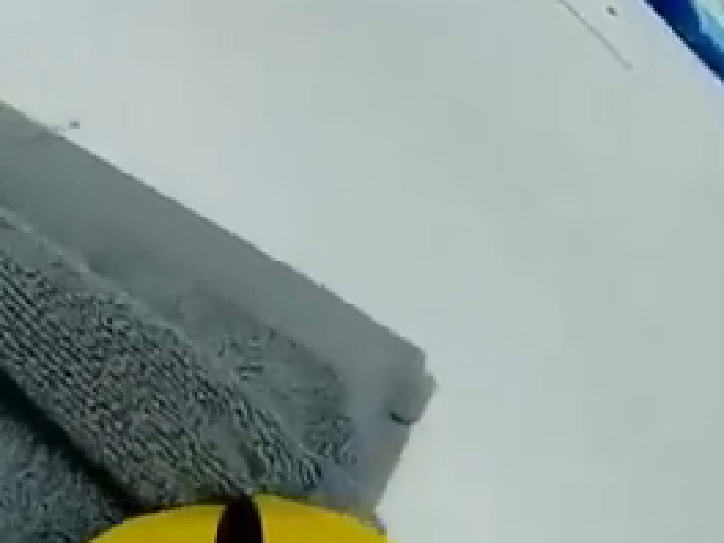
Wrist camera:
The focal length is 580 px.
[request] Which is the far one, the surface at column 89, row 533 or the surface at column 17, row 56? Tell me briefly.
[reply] The surface at column 17, row 56 is deeper.
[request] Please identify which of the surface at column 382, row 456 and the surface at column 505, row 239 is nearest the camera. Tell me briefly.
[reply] the surface at column 382, row 456
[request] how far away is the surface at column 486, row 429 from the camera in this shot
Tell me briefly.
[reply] About 6.5 inches from the camera.
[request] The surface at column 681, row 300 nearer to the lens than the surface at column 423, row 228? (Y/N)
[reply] N.
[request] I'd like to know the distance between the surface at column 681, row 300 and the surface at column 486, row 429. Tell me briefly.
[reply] roughly 5.1 inches
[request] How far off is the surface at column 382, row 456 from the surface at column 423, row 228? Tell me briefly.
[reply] Looks like 3.0 inches.
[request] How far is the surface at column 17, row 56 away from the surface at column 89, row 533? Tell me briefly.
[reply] Somewhere around 5.7 inches.
